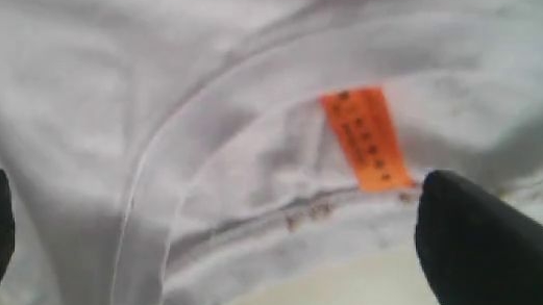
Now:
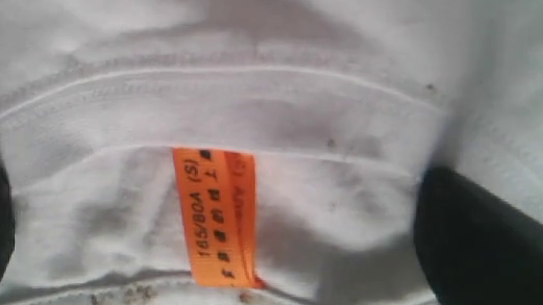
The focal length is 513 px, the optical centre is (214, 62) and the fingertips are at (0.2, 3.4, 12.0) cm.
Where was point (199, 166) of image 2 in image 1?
[342, 104]
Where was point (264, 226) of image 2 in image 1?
[404, 139]
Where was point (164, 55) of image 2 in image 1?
[295, 33]
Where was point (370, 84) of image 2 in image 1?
[455, 18]
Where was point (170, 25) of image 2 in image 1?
[293, 13]
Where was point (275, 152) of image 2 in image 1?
[396, 80]
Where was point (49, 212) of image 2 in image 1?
[240, 162]
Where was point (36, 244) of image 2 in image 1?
[236, 186]
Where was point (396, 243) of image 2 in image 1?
[516, 133]
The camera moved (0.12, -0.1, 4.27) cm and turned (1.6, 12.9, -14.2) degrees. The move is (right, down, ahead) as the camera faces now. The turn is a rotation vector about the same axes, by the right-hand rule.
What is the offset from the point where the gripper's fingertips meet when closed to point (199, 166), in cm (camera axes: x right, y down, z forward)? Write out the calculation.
Match in image 1: (342, 104)
Lens distortion: small
With the camera's turn undone = (342, 104) rotated by (-1.6, -12.9, 14.2) degrees = (210, 132)
Shift in y = 132 - 166 = -34 px
Pixels from centre = 132 - 62 = 70 px
Depth = (focal length * move down - pixels from centre * move ahead) / shift = (513 * (-0.1) - 70 * 4.27) / (-34) = (-51.3 - 298.9) / (-34) = -350.2 / (-34) = 10.3 cm
Right of the camera = (x - centre x) * depth / focal length = (199 - 214) * 10.3 / 513 = -0.3 cm
Down from the camera = (y - centre y) * depth / focal length = (166 - 62) * 10.3 / 513 = 2.1 cm
Offset = (right, down, depth) - fingertips = (-0.3, 2.1, 10.3) - (0.2, 3.4, 12.0) = (-0.5, -1.3, -1.7) cm
Would the fingertips close on that exact spot? maybe
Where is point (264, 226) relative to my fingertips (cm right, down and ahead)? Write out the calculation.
Match in image 1: (404, 139)
Lens distortion: small
With the camera's turn undone = (404, 139) rotated by (-1.6, -12.9, 14.2) degrees = (258, 178)
Shift in y = 178 - 226 = -48 px
Pixels from centre = 178 - 62 = 116 px
Depth = (focal length * move down - pixels from centre * move ahead) / shift = (513 * (-0.1) - 116 * 4.27) / (-48) = (-51.3 - 495.32) / (-48) = -546.62 / (-48) = 11.4 cm
Right of the camera = (x - centre x) * depth / focal length = (264 - 214) * 11.4 / 513 = 1.1 cm
Down from the camera = (y - centre y) * depth / focal length = (226 - 62) * 11.4 / 513 = 3.6 cm
Offset = (right, down, depth) - fingertips = (1.1, 3.6, 11.4) - (0.2, 3.4, 12.0) = (0.9, 0.2, -0.6) cm
Would the fingertips close on that exact spot? yes
